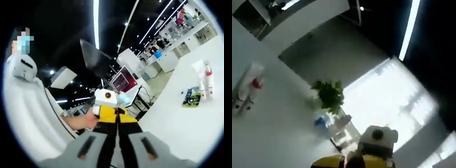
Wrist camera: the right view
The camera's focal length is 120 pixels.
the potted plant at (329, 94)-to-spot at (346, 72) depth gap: 1.62 meters
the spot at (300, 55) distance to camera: 3.18 meters
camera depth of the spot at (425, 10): 1.45 meters
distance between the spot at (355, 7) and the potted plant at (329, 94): 2.74 meters
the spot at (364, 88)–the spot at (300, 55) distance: 1.99 meters
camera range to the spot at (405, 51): 2.08 meters
